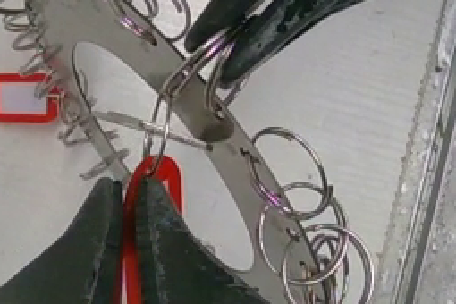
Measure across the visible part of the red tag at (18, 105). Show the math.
True size: about 2.2 cm
Opposite edges: (18, 76), (18, 122)
Size in pixels = 122 - 76 = 46 px
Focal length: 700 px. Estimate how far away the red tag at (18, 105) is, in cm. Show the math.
Distance = focal length * true size / size in pixels = 700 * 2.2 / 46 = 33.5 cm
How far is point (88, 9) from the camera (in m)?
0.18
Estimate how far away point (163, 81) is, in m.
0.17
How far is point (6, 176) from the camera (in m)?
0.32
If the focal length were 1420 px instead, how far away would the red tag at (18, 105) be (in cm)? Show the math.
Distance = focal length * true size / size in pixels = 1420 * 2.2 / 46 = 67.9 cm
